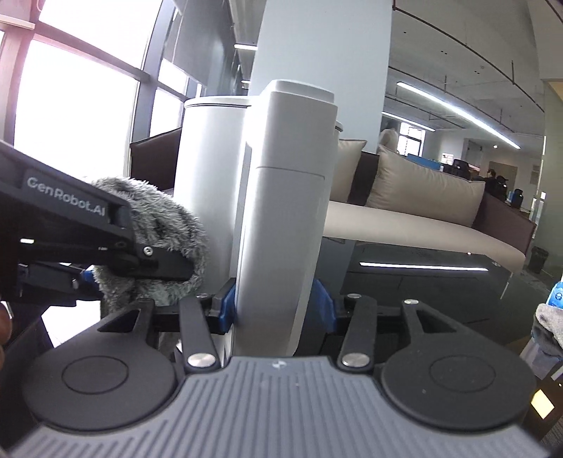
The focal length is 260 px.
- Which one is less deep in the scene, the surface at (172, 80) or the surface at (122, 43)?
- The surface at (122, 43).
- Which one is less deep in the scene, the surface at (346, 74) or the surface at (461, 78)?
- The surface at (346, 74).
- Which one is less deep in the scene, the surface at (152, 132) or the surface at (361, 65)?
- The surface at (361, 65).
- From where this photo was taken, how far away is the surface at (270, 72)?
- 5.1 ft.
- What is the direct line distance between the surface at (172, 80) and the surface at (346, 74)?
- 6.8 ft.
